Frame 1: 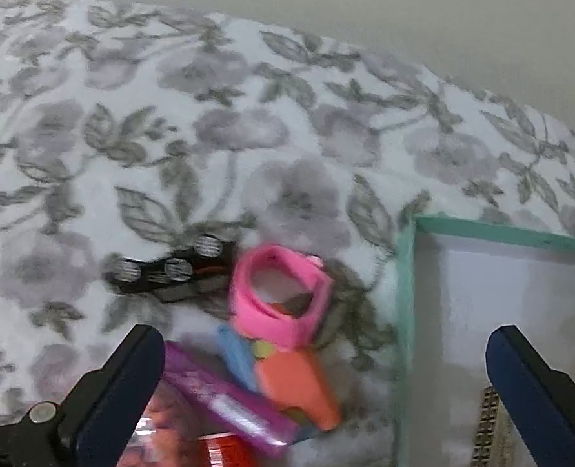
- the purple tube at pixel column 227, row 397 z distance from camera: 16.8 cm
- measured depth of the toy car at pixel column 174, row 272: 19.1 cm
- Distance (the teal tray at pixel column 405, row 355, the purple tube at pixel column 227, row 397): 8.7 cm
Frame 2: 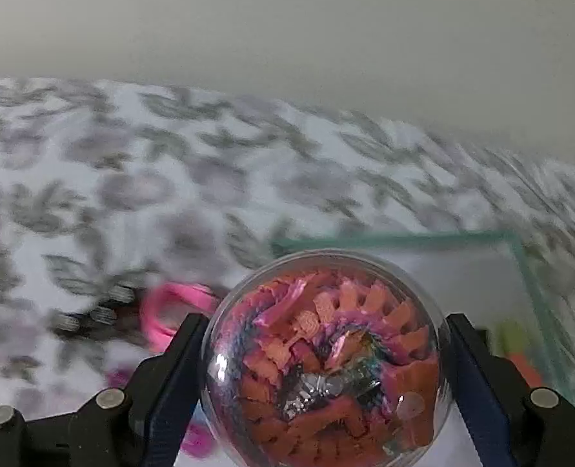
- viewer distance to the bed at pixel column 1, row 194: 29.7 cm
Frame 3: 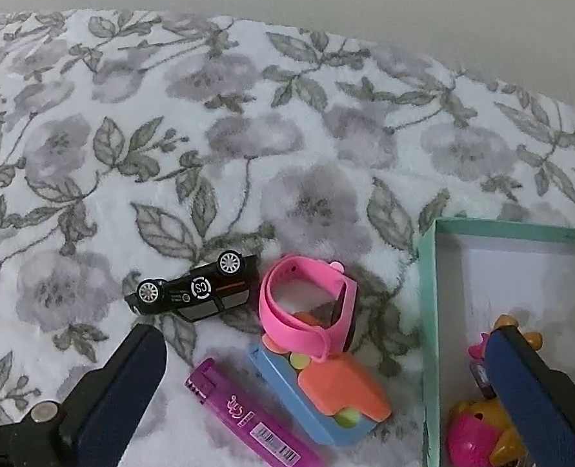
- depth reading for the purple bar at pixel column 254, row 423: 17.6 cm
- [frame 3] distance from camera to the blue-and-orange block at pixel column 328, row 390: 17.6 cm
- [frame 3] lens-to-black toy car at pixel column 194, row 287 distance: 19.0 cm
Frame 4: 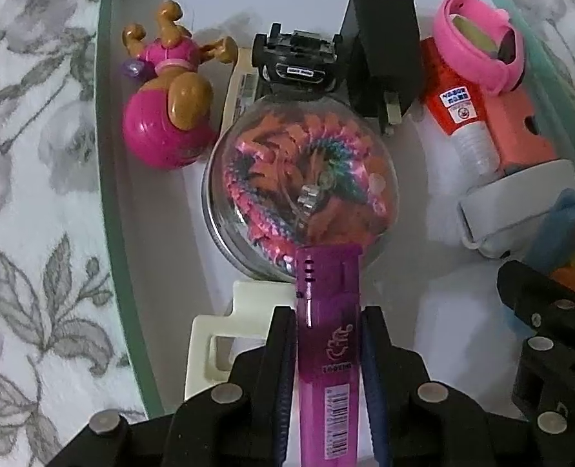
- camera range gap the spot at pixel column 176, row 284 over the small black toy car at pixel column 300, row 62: 3.7 cm
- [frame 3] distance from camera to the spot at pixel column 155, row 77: 30.2 cm
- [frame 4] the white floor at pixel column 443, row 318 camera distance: 16.5 cm
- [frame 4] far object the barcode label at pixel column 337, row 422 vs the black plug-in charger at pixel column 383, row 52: the black plug-in charger
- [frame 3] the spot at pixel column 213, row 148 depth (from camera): 26.7 cm
